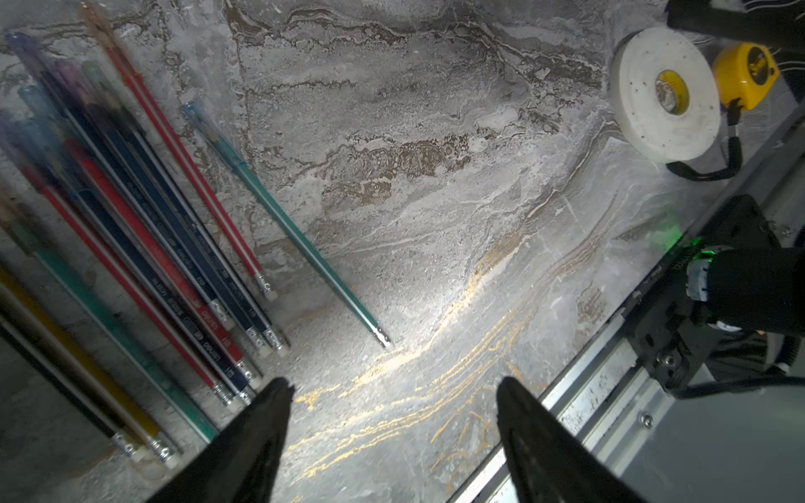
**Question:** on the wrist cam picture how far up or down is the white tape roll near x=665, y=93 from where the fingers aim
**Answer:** On the wrist cam picture, the white tape roll near x=665, y=93 is away from where the fingers aim, vertically, by 83 millimetres up.

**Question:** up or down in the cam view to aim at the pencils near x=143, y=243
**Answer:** The gripper, to aim squarely at the pencils near x=143, y=243, must move in the image up.

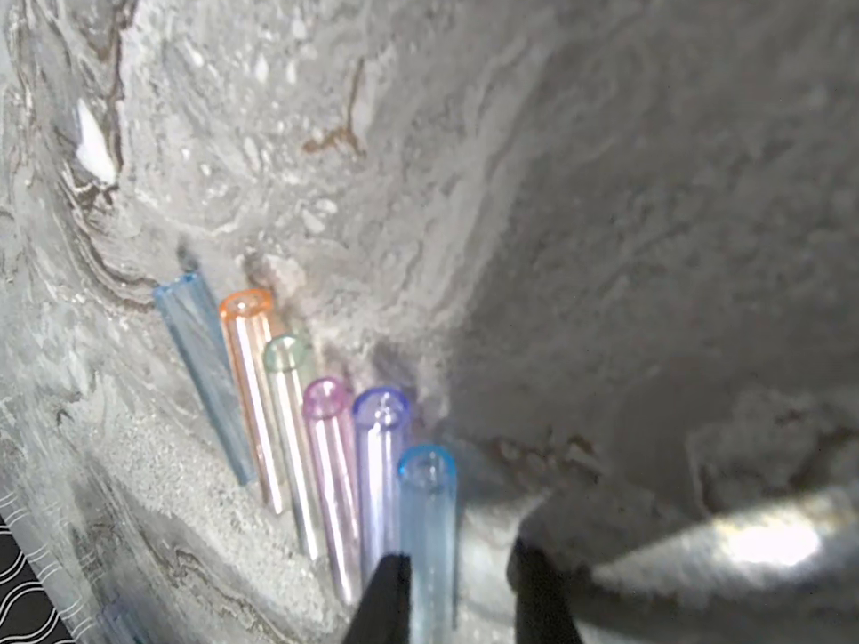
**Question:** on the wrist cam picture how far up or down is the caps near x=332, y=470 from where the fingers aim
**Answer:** On the wrist cam picture, the caps near x=332, y=470 is away from where the fingers aim, vertically, by 3 millimetres up.

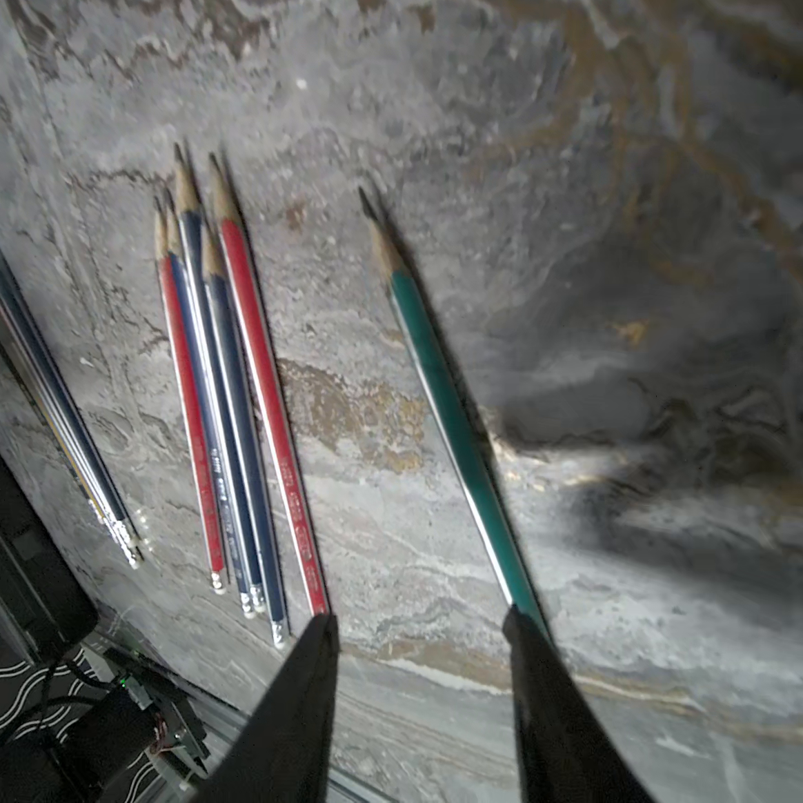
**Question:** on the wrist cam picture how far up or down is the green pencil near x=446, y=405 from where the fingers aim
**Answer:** On the wrist cam picture, the green pencil near x=446, y=405 is away from where the fingers aim, vertically, by 34 millimetres up.

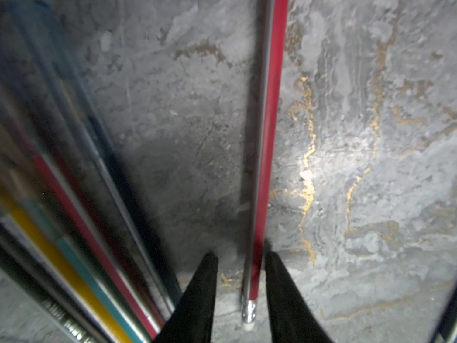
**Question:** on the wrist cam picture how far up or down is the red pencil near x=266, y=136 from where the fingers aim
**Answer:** On the wrist cam picture, the red pencil near x=266, y=136 is away from where the fingers aim, vertically, by 59 millimetres up.

